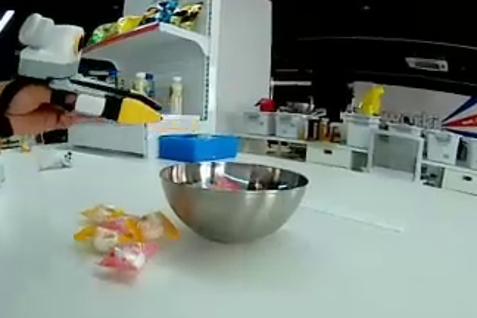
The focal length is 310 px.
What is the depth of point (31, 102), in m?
0.31
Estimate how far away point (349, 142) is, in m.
2.26
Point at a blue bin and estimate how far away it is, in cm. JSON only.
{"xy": [183, 147], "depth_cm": 109.5}
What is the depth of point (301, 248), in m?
0.40
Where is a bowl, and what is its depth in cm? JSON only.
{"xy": [231, 202], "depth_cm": 33.2}
